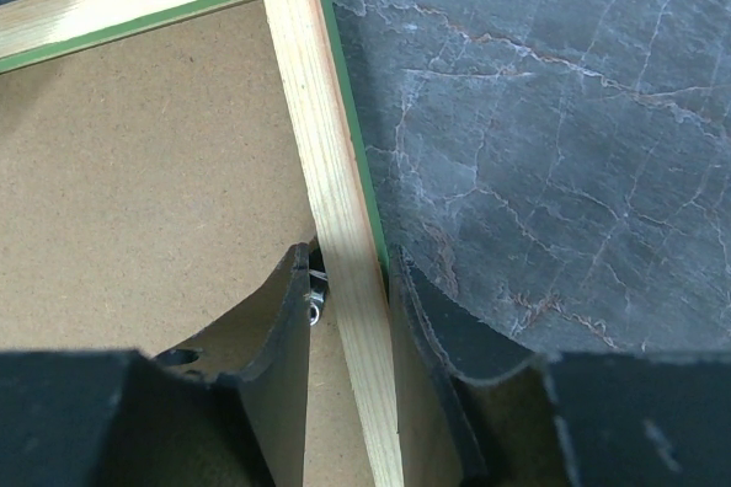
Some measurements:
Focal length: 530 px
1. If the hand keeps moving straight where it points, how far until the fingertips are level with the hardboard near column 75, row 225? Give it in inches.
0.6
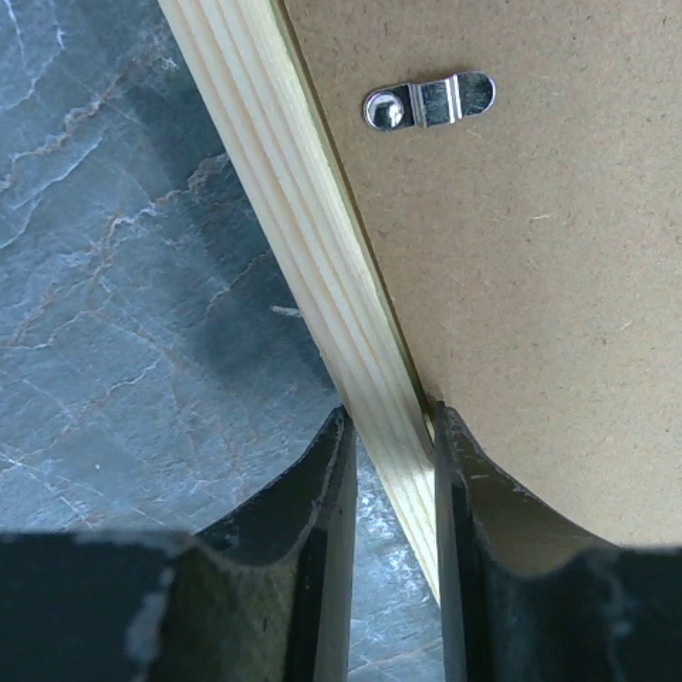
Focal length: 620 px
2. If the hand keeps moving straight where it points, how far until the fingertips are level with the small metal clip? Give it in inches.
1.2
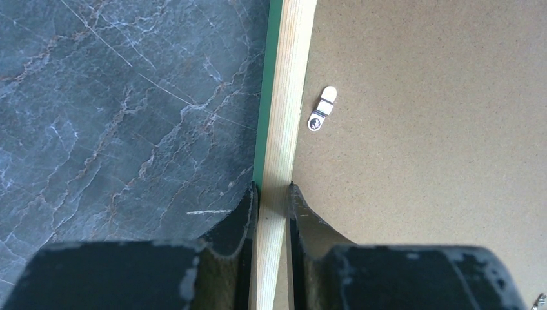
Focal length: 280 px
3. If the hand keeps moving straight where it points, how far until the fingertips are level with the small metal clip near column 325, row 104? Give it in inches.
1.1
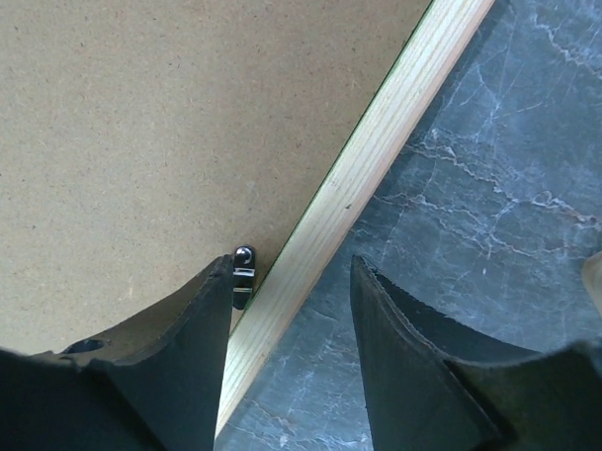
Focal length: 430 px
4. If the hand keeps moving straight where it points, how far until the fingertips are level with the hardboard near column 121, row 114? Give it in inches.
1.5
